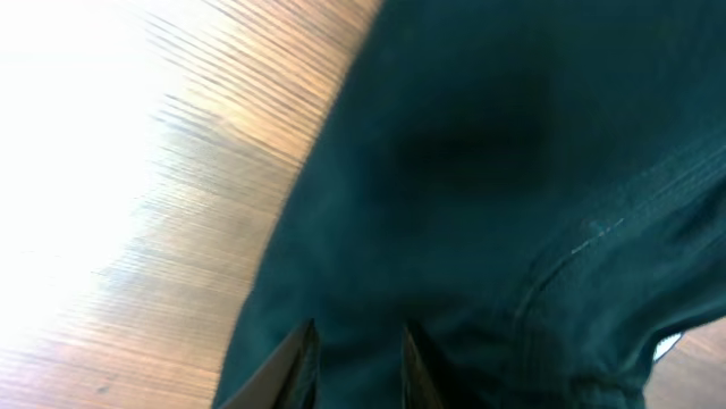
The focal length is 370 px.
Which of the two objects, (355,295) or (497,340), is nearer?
(355,295)

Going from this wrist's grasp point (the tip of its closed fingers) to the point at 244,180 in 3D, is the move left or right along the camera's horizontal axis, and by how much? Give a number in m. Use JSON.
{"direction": "left", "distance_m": 0.049}

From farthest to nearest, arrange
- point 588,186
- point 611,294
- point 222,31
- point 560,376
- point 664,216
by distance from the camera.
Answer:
point 560,376 > point 611,294 > point 664,216 > point 588,186 > point 222,31

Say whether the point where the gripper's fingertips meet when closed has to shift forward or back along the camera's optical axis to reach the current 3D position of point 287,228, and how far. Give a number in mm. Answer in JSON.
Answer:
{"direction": "forward", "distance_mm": 74}

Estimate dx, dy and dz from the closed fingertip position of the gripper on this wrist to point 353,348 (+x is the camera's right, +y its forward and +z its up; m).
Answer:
(-0.006, 0.127, -0.053)

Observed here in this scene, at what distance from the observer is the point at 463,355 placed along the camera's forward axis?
24.8 cm

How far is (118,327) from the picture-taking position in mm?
180

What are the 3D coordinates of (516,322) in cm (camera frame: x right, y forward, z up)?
(10.1, 24.3, -7.7)

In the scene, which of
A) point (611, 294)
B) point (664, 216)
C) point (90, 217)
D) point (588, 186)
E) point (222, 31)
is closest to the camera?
point (222, 31)

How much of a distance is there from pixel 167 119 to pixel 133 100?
0.01m

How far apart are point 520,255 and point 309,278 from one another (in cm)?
12.0

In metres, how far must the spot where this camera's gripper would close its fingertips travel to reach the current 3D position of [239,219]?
0.09

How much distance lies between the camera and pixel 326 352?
0.22m

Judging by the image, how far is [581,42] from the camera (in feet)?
0.50

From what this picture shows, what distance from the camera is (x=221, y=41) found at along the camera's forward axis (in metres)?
0.13

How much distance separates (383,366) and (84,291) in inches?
6.62

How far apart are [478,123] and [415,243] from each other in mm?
67

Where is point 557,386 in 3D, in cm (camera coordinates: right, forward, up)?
(14.9, 28.1, -14.0)

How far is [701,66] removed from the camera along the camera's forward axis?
16.8cm

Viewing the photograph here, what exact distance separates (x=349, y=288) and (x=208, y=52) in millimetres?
127

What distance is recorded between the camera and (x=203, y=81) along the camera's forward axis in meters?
0.13

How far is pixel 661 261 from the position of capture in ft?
0.78

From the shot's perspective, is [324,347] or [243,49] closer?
[243,49]

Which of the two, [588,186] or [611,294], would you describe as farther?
[611,294]

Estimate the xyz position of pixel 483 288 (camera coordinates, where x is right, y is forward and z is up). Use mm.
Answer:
(71, 219, -49)

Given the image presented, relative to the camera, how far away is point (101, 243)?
156mm

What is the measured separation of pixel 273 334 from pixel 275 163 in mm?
102
